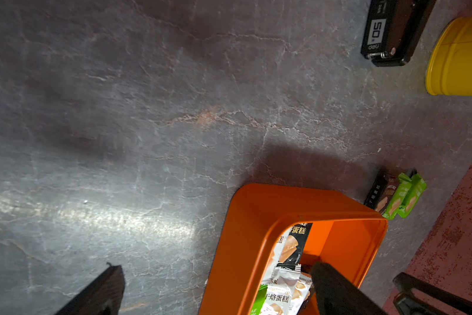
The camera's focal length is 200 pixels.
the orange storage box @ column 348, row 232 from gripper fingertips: 0.249 m.
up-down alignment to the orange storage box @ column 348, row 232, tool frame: Down by 0.113 m.
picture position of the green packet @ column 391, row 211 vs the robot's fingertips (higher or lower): Higher.
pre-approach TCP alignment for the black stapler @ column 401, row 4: Right by 0.159 m, up by 0.124 m.
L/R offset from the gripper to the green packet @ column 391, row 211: Right by 0.296 m.
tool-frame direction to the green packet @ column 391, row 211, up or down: Down.
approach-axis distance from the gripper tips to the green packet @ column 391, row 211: 0.207 m.
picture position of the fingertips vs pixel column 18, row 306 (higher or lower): Higher.
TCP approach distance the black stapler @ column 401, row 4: 0.150 m.
